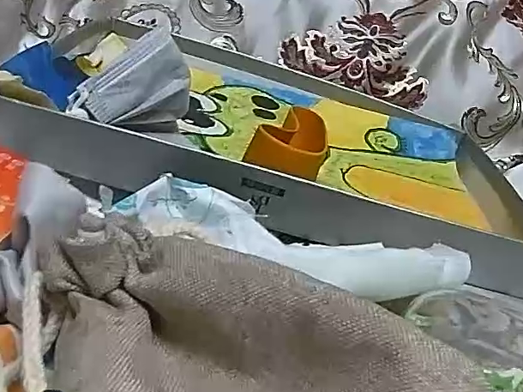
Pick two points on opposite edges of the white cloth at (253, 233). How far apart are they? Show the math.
Physical span ≈ 14.5 cm
Edges: (123, 200), (456, 285)
Span in the image = sqrt((456 - 123)^2 + (285 - 200)^2) = 344 px
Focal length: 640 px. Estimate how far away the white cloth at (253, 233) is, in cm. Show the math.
Depth = focal length * physical span / span in the image = 640 * 14.5 / 344 = 27.0 cm
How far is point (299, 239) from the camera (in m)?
0.36
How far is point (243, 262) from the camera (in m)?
0.19
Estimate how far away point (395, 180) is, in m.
0.50
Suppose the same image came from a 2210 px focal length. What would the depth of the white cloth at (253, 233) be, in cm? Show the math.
Depth = focal length * physical span / span in the image = 2210 * 14.5 / 344 = 93.2 cm
